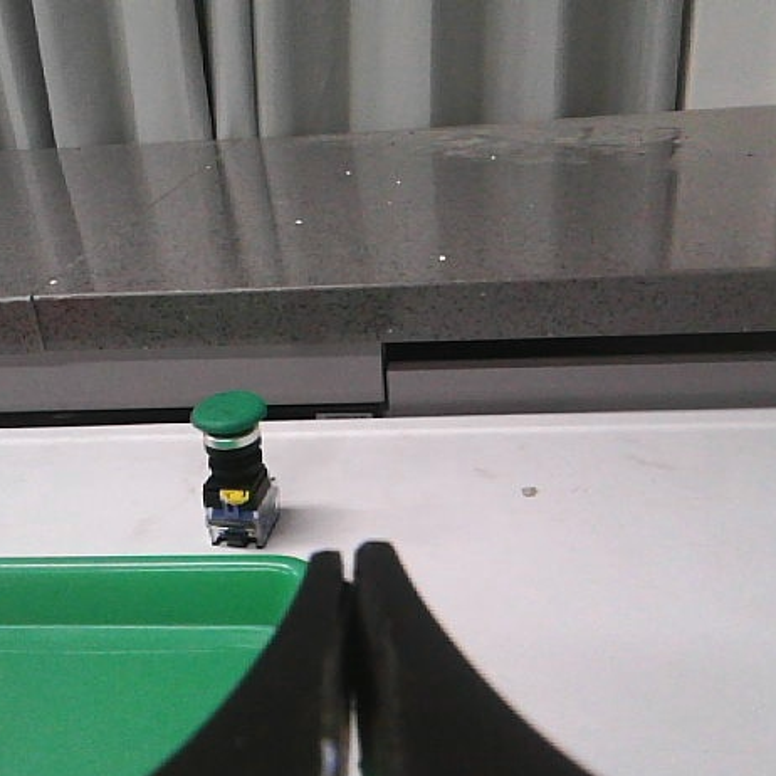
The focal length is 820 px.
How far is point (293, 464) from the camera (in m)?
0.515
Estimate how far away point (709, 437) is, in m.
0.510
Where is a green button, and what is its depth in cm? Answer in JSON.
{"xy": [227, 412], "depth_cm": 41.8}
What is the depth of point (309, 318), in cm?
52.5
